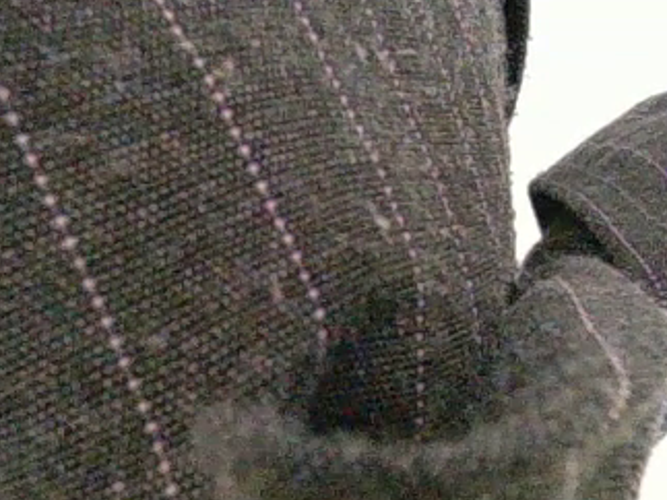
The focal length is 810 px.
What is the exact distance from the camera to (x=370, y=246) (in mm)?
57

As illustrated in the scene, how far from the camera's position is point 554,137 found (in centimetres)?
44.6

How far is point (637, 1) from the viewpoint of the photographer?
0.45 metres

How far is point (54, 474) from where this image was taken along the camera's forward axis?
51mm

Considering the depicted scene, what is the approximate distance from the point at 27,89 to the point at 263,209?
0.02m

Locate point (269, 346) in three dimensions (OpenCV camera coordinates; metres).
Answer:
(-0.004, 0.006, 0.054)

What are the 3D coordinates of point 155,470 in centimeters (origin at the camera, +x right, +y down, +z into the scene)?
(-1.1, 1.4, 5.1)

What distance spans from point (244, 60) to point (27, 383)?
2.6 centimetres

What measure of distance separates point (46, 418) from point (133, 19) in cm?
2.6

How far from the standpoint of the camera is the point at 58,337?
0.05 meters

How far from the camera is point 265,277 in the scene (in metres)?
0.05

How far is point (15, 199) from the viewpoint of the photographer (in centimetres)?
5.0

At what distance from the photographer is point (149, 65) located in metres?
0.05

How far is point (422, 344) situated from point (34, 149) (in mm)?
29

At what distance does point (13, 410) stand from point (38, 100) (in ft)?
0.06

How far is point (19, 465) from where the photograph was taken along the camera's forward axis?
5.1cm

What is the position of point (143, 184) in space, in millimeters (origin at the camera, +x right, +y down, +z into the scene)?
(-12, -4, 52)
